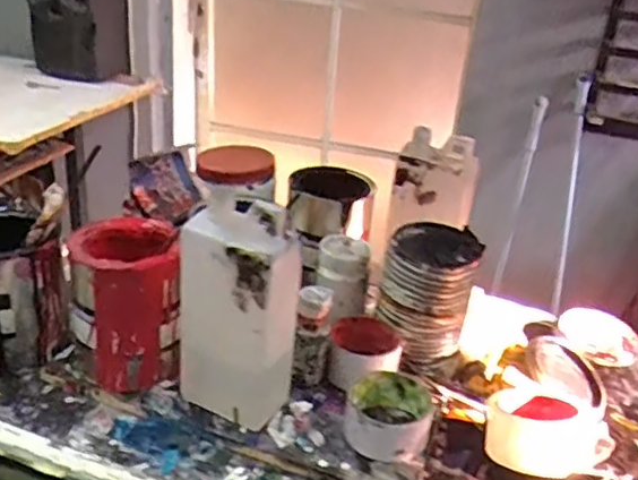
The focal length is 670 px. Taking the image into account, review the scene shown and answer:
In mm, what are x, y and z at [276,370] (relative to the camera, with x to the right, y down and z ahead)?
(-39, 122, 628)

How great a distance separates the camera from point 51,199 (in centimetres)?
67.1

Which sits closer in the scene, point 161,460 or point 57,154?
point 161,460

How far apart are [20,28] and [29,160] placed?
1.522 ft

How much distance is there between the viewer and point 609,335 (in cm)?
84.4

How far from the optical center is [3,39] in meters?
2.08

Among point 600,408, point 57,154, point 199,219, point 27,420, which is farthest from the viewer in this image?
point 57,154

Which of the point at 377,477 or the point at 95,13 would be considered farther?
the point at 95,13

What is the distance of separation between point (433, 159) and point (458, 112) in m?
1.35

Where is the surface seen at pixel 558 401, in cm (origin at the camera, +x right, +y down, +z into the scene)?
(26.5, 17.9, 72.9)

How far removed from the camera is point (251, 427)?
645 mm

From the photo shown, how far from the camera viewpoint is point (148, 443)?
0.64 m

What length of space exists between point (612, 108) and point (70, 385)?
1.65 m

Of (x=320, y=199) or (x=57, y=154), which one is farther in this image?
(x=57, y=154)

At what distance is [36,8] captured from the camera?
6.449 feet

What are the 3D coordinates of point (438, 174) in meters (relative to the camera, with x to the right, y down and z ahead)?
(0.142, -0.077, 0.796)

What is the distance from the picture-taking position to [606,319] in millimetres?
875

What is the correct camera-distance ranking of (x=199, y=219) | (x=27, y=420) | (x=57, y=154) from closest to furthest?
(x=199, y=219), (x=27, y=420), (x=57, y=154)

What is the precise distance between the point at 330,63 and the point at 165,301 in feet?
5.72

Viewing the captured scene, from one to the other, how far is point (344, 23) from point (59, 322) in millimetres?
1770

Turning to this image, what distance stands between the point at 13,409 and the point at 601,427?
1.982 feet

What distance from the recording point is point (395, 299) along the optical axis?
0.74 m

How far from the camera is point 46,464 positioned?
55.0 centimetres
